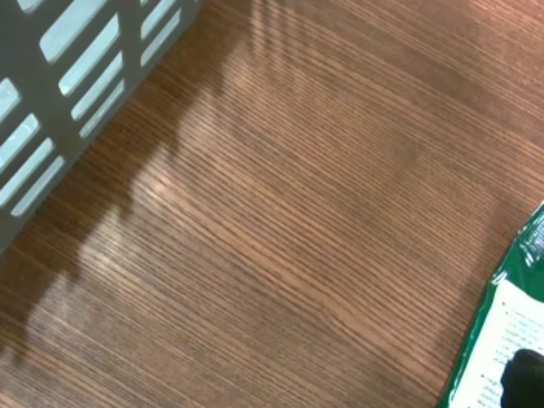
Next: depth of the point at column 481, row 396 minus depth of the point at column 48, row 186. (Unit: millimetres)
30mm
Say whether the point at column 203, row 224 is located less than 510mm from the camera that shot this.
yes
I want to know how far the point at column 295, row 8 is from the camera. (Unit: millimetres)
262mm
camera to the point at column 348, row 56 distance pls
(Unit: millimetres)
260mm
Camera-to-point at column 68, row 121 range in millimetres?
158mm
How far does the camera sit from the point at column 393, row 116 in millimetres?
256mm
